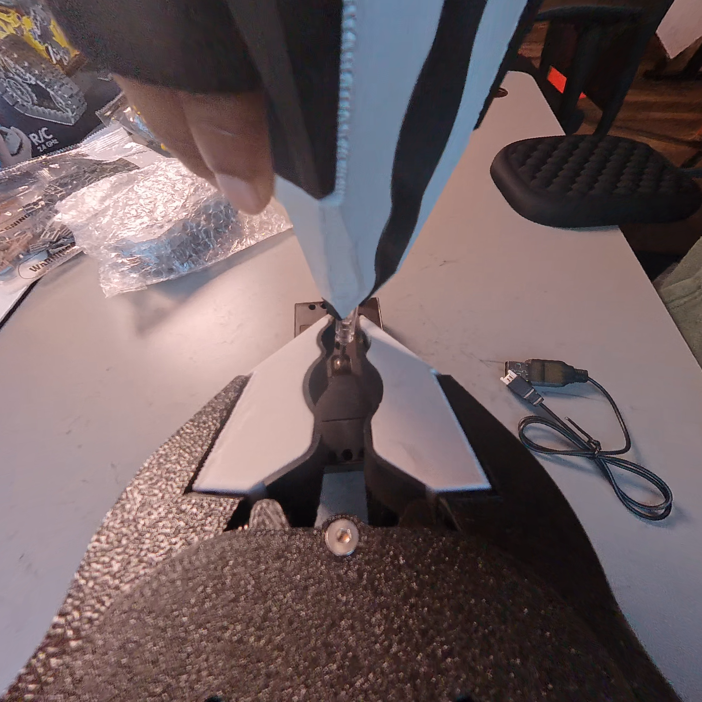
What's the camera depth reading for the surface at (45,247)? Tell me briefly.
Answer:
The surface at (45,247) has a depth from the camera of 24.8 centimetres.
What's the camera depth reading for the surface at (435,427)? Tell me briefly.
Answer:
The surface at (435,427) has a depth from the camera of 7.9 centimetres.
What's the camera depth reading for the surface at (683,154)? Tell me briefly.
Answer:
The surface at (683,154) has a depth from the camera of 164.7 centimetres.
